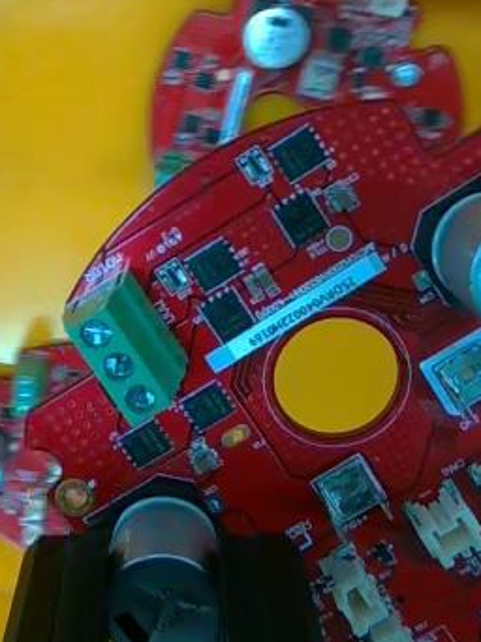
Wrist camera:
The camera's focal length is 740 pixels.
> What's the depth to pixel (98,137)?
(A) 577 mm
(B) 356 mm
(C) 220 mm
(C)
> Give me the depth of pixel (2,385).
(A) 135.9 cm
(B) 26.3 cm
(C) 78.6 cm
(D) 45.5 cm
(B)
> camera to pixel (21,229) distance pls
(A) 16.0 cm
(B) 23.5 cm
(B)
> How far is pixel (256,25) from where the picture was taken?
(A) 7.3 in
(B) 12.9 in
(A)
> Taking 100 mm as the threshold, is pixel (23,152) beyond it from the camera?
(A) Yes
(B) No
(A)
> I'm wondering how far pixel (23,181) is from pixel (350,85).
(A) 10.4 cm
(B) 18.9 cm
(A)
